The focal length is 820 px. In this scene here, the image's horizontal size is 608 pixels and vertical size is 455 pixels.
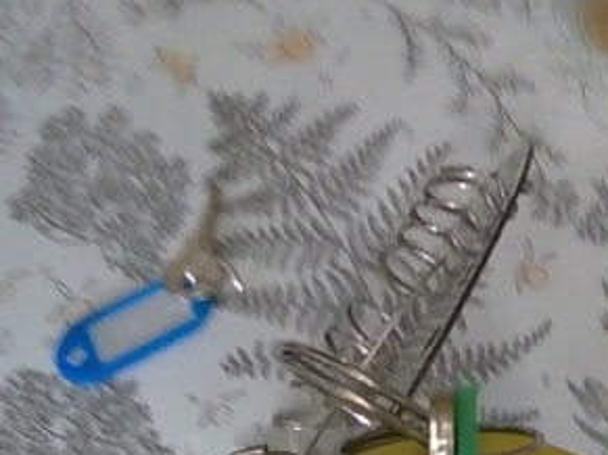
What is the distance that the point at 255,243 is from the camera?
0.896ft

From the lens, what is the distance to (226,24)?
0.317 meters

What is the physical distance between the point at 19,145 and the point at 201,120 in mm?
63

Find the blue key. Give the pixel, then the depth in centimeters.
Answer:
[134,334], 26.3 centimeters

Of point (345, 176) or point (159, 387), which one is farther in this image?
point (345, 176)

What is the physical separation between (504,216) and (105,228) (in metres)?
0.131

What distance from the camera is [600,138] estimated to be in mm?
275

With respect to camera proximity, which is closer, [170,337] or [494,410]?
[494,410]

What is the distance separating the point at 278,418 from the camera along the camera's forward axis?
0.809 ft

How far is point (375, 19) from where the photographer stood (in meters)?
0.311

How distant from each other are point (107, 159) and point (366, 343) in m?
0.113

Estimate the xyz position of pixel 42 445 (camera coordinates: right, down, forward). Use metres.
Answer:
(-0.073, 0.062, 0.253)

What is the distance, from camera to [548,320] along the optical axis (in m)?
0.248

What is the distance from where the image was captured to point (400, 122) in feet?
0.945

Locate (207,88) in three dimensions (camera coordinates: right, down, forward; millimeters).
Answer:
(-34, -51, 304)

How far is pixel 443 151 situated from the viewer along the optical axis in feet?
0.920

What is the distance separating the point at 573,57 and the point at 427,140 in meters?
0.067
